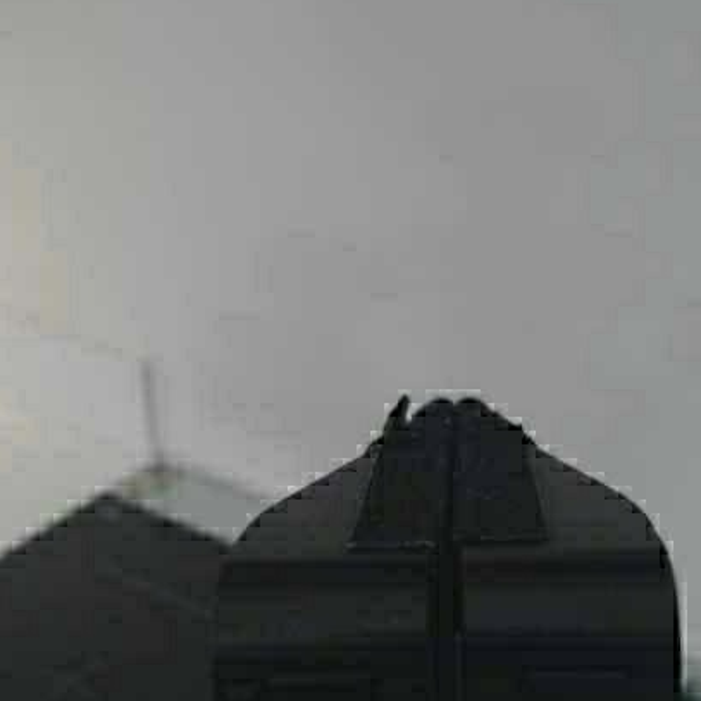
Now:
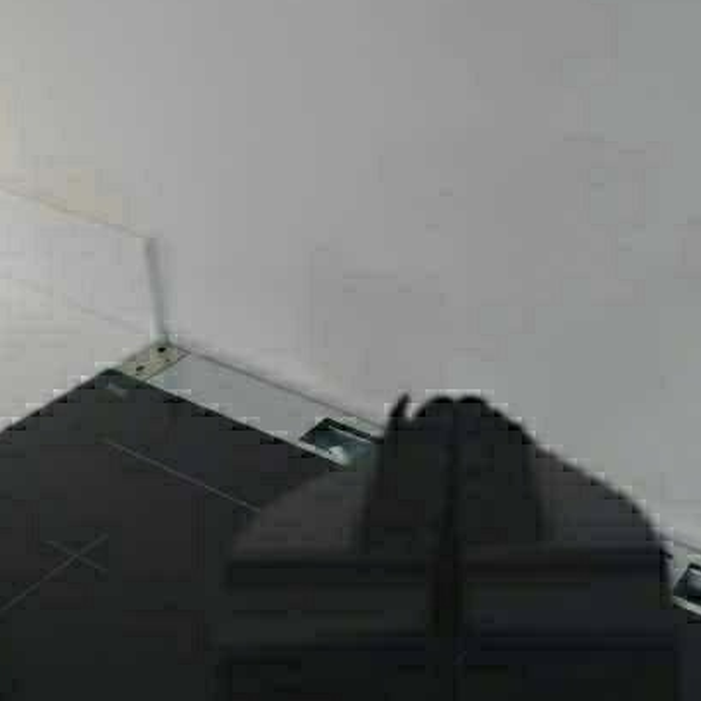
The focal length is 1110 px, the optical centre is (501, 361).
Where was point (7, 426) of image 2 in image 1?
[8, 550]
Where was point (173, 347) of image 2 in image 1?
[169, 470]
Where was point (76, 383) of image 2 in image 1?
[76, 507]
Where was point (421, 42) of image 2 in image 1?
[408, 171]
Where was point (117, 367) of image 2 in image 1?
[114, 491]
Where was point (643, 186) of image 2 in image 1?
[626, 306]
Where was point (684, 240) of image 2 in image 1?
[668, 357]
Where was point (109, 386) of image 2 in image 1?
[108, 510]
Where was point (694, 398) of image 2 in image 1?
[684, 511]
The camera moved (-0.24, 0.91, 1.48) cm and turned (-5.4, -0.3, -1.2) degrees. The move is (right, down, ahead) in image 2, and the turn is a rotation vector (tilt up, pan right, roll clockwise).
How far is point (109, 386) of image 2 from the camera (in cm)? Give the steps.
Match in image 1: (108, 510)
Lens distortion: small
Without the rotation = (108, 510) rotated by (5.4, 0.3, 1.2) degrees = (116, 396)
Shift in y = 396 − 386 = 10 px
Pixels from centre = 396 − 361 = 35 px
Depth = (focal length × move down − pixels from centre × move ahead) ÷ shift = (1110 × 0.91 − 35 × 1.48) ÷ 10 = (1010.1 − 51.8) ÷ 10 = 958.3 ÷ 10 = 95.8 cm
